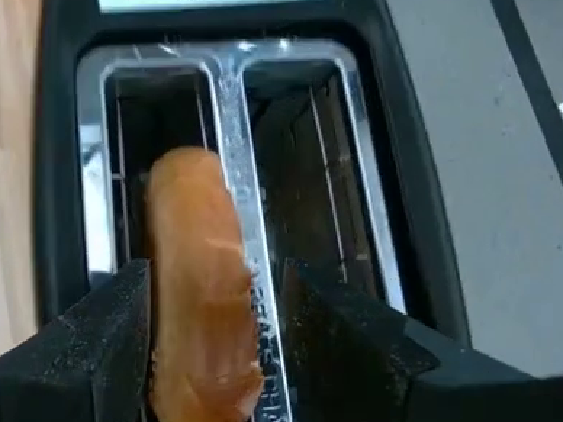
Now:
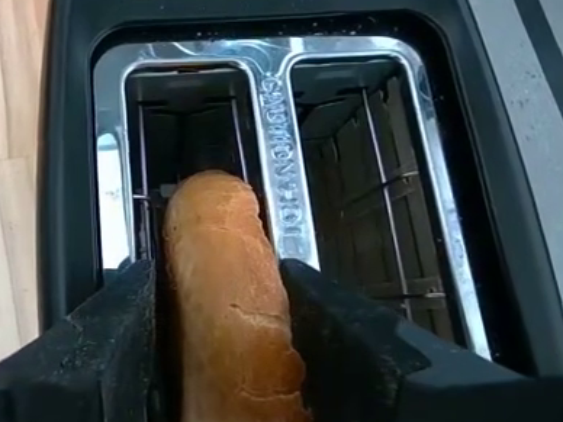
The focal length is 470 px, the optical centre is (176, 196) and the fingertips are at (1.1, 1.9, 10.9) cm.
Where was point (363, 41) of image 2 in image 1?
[305, 47]
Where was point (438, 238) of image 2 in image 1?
[365, 213]
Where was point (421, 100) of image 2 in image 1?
[353, 97]
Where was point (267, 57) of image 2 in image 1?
[224, 61]
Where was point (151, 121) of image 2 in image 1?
[128, 113]
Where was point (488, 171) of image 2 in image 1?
[402, 161]
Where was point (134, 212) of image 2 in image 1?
[113, 192]
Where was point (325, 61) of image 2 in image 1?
[273, 64]
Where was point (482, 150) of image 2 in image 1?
[400, 139]
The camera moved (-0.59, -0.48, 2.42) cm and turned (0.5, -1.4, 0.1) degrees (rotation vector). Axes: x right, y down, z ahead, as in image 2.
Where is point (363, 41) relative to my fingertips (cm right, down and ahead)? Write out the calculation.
Match in image 1: (305, 47)
Lens distortion: small
With the camera's turn undone = (305, 47) rotated by (-0.5, 1.4, -0.1) degrees = (317, 50)
Parallax in x = 317 − 363 = -46 px
Pixels from centre = 317 − 176 = 141 px
Depth = (focal length × move right − pixels from centre × move ahead) / parallax = (470 × (-0.59) − 141 × 2.42) / (-46) = (-277.3 − 341.22) / (-46) = -618.52 / (-46) = 13.4 cm
Right of the camera = (x − centre x) × depth / focal length = (363 − 176) × 13.4 / 470 = 5.3 cm
Down from the camera = (y − centre y) × depth / focal length = (41 − 196) × 13.4 / 470 = -4.4 cm
From the fingertips = (right, down, depth) − fingertips = (5.3, -4.4, 13.4) − (1.1, 1.9, 10.9) = (4.2, -6.3, 2.5) cm
Between the fingers? no
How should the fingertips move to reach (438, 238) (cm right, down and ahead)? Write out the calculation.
Match in image 1: (365, 213)
Lens distortion: small
With the camera's turn undone = (365, 213) rotated by (-0.5, 1.4, -0.1) degrees = (379, 217)
Parallax in x = 379 − 438 = -59 px
Pixels from centre = 379 − 176 = 203 px
Depth = (focal length × move right − pixels from centre × move ahead) / parallax = (470 × (-0.59) − 203 × 2.42) / (-59) = (-277.3 − 491.26) / (-59) = -768.56 / (-59) = 13.0 cm
Right of the camera = (x − centre x) × depth / focal length = (438 − 176) × 13.0 / 470 = 7.2 cm
Down from the camera = (y − centre y) × depth / focal length = (238 − 196) × 13.0 / 470 = 1.2 cm
From the fingertips = (right, down, depth) − fingertips = (7.2, 1.2, 13.0) − (1.1, 1.9, 10.9) = (6.1, -0.7, 2.1) cm
Between the fingers? no
